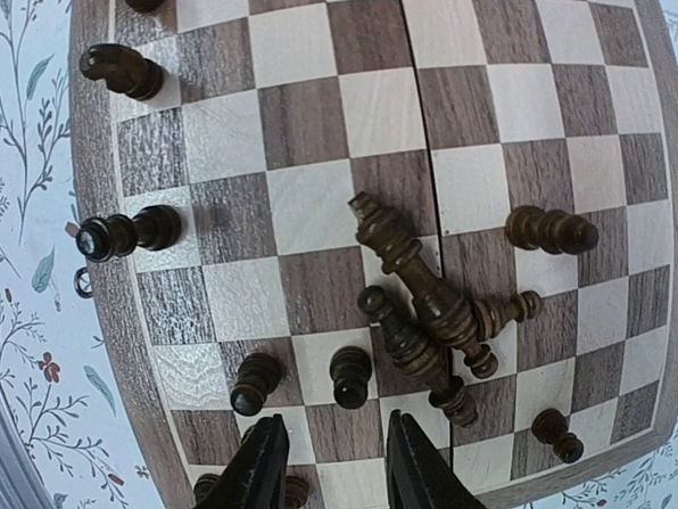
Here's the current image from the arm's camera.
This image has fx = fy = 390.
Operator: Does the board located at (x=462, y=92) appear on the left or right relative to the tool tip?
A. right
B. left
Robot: A.
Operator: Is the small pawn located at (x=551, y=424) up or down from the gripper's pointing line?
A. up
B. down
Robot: B.
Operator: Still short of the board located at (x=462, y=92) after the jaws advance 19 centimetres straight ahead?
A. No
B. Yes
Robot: A.
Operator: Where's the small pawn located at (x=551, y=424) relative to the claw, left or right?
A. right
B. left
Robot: A.
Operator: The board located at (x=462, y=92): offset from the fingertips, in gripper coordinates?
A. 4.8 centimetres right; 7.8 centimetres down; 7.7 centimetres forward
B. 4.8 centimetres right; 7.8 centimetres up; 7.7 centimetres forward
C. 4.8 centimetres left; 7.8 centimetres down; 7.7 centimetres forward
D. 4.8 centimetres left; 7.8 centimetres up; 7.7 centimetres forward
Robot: B.
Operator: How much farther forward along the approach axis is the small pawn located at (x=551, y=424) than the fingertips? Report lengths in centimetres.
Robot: 2.3 centimetres
